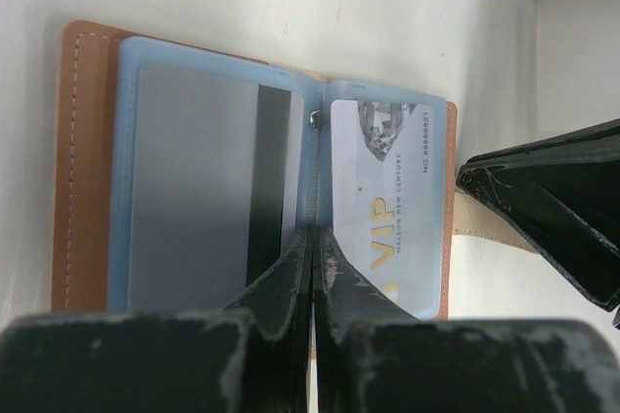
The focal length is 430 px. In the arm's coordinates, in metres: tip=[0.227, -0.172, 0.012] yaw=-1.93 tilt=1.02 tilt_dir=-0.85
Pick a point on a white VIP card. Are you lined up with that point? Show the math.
White VIP card: pixel (387, 186)
Going straight down, the gripper lands at: (302, 233)
Offset right in the image ≈ 0.029 m
Offset up in the image ≈ 0.016 m
Image right, in the arm's axes = (cos(yaw), sin(yaw)) = (cos(-1.93), sin(-1.93)) = (-0.352, -0.936)
Image up, in the arm's axes = (-sin(yaw), cos(yaw)) = (0.936, -0.352)
Move = offset right × image right + offset up × image up = 0.029 × (-0.352, -0.936) + 0.016 × (0.936, -0.352) = (0.005, -0.033) m
New position = tip + move = (0.227, -0.172) + (0.005, -0.033) = (0.232, -0.205) m
Length of the move = √(0.005² + (-0.033)²) = 0.033 m
Lined up (within 0.02 m)? 0.033 ≥ 0.02, so no
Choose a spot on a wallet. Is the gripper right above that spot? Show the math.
Wallet: pixel (224, 148)
Going straight down, the gripper lands at: (302, 233)
Offset right in the image ≈ -0.035 m
Offset up in the image ≈ 0.028 m
Image right, in the arm's axes = (cos(yaw), sin(yaw)) = (cos(-1.93), sin(-1.93)) = (-0.352, -0.936)
Image up, in the arm's axes = (-sin(yaw), cos(yaw)) = (0.936, -0.352)
Move = offset right × image right + offset up × image up = -0.035 × (-0.352, -0.936) + 0.028 × (0.936, -0.352) = (0.039, 0.023) m
New position = tip + move = (0.227, -0.172) + (0.039, 0.023) = (0.266, -0.149) m
Length of the move = √(0.039² + 0.023²) = 0.045 m
Lined up (within 0.02 m)? 0.045 ≥ 0.02, so no
